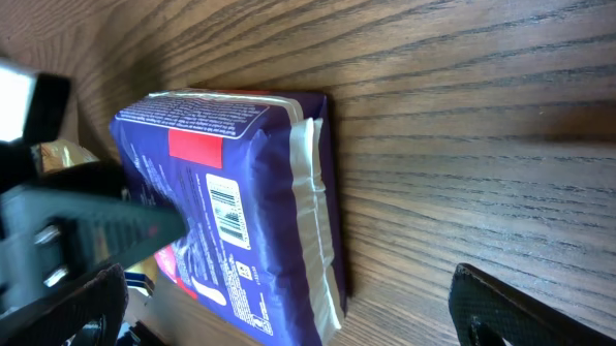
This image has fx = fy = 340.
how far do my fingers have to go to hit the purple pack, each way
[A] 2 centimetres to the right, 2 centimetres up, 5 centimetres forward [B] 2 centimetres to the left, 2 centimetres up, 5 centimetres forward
[B] 2 centimetres to the left, 2 centimetres up, 5 centimetres forward
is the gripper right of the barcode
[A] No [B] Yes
[B] Yes
